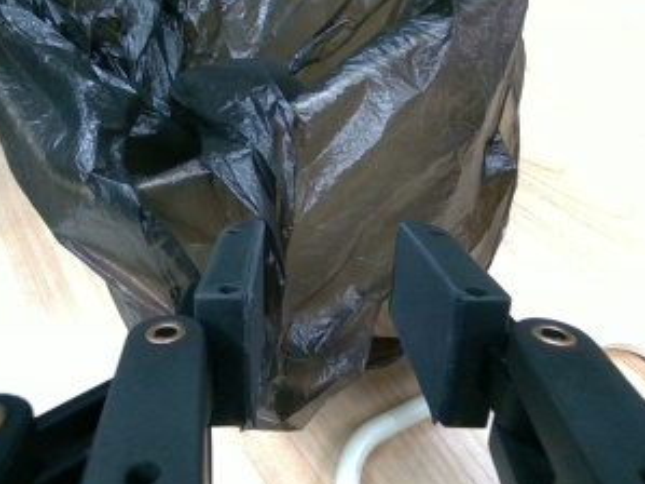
### Guess how far the bag at pixel (303,163) is from the lens.
(1) 6.2 centimeters
(2) 10.0 centimeters
2

### Can you measure the bag at pixel (303,163) to the spot at pixel (188,381)?
(1) 1.6 centimeters
(2) 3.0 centimeters
(3) 10.4 centimeters
(4) 5.5 centimeters
4

### What depth would a depth sensor at the camera report for the spot at pixel (173,37)?
(1) 4.6 centimeters
(2) 40.8 centimeters
(3) 19.7 centimeters
(4) 9.5 centimeters
3

### Give an estimate of the distance between the spot at pixel (544,320) and the spot at pixel (158,37).
(1) 12.6 centimeters
(2) 18.8 centimeters
2

### Tell me: the spot at pixel (544,320) or the spot at pixel (637,230), which is nearer the camera?
(1) the spot at pixel (637,230)
(2) the spot at pixel (544,320)
2

